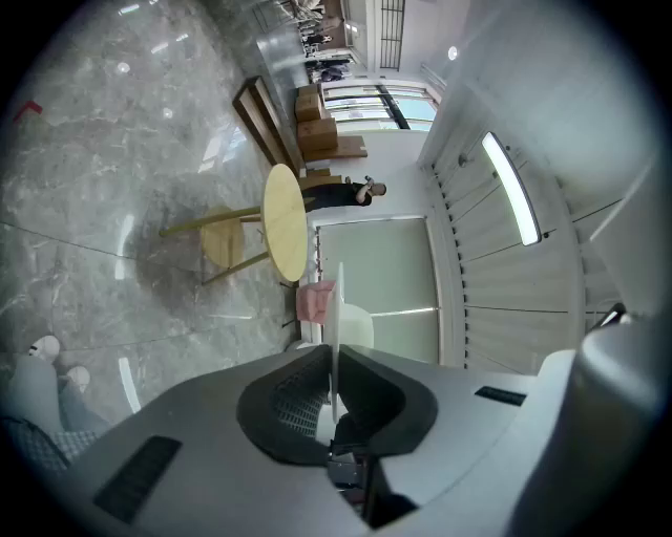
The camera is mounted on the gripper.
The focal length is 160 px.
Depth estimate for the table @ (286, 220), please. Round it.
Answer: Close to 0.68 metres.
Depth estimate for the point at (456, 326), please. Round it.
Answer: Close to 2.06 metres.
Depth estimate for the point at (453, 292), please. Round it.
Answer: Close to 2.15 metres.
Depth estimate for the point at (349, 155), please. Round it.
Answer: Close to 2.61 metres.
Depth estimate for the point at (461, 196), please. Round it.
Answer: Close to 1.91 metres.
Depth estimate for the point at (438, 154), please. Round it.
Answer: Close to 2.22 metres.
